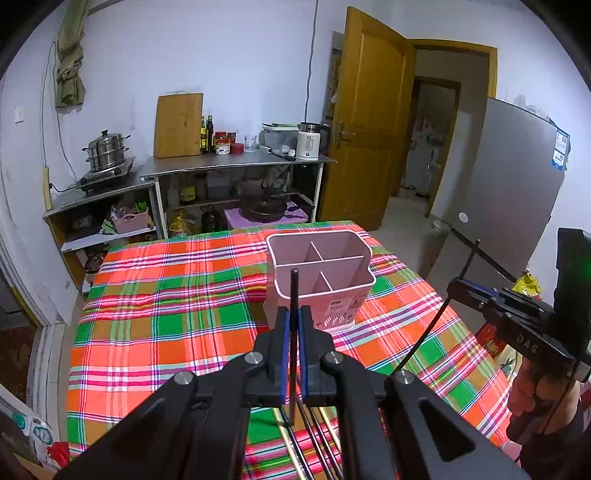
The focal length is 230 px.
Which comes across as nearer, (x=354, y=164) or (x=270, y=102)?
(x=270, y=102)

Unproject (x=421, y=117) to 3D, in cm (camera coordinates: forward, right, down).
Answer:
(269.0, 204.5, -215.1)

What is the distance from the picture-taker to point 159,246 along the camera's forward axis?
50.6 centimetres

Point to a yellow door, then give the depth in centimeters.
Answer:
[369, 122], 143.9 centimeters

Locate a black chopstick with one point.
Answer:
[294,295]

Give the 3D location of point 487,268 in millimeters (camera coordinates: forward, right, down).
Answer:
(801, 952, 70)

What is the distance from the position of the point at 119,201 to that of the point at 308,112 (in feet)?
4.90

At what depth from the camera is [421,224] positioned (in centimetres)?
253.5

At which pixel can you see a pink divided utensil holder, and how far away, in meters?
(320, 273), 0.323 meters

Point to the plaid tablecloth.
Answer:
[166,295]

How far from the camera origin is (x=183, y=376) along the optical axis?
0.06 m

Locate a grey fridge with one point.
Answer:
(513, 185)

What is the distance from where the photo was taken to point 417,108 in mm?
2550

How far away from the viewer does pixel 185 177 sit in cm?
132.2

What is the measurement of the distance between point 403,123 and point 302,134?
3.527 feet

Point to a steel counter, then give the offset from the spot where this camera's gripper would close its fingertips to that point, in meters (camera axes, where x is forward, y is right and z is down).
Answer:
[229, 163], offset (1.026, -0.346, -0.538)

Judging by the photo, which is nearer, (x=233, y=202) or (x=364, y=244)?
(x=364, y=244)

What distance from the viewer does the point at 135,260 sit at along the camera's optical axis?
451 millimetres

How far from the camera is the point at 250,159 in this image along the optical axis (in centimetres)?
124.0

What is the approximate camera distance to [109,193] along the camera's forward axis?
32.36 inches

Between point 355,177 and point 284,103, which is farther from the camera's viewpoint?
point 355,177

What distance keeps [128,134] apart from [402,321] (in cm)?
172.3

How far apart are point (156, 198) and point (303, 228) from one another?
85.8 cm
